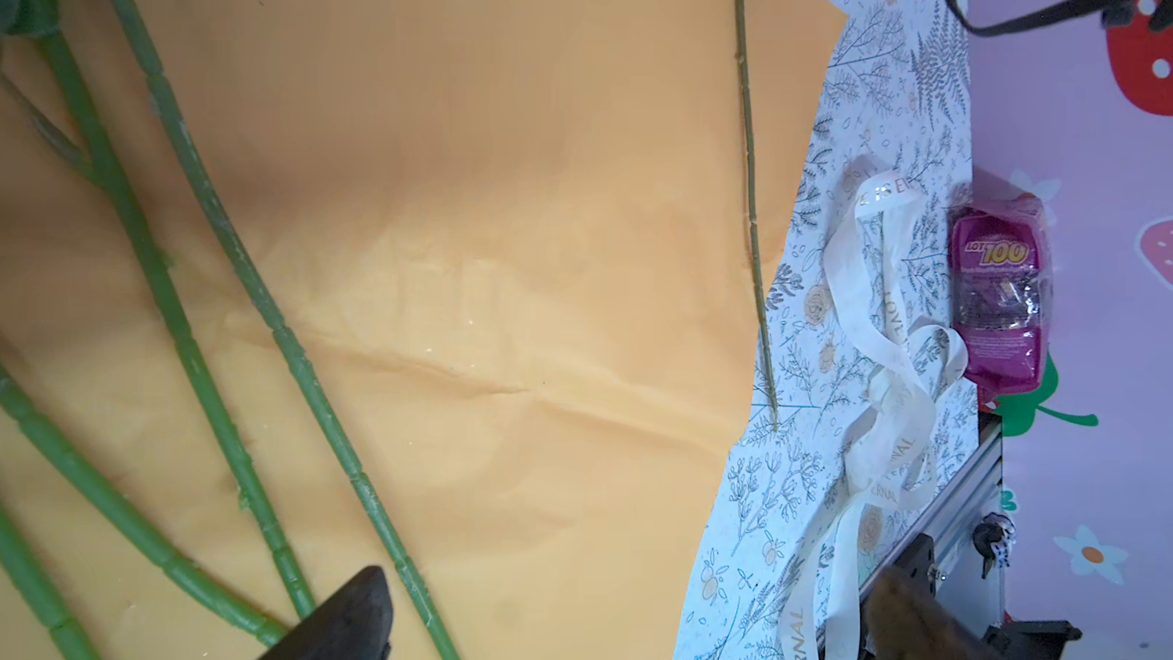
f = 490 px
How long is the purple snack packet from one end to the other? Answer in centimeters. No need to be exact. about 17 cm
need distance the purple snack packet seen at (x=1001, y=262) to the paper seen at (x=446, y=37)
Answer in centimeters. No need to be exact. about 46 cm
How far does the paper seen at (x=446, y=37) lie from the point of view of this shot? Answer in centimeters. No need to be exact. about 18 cm
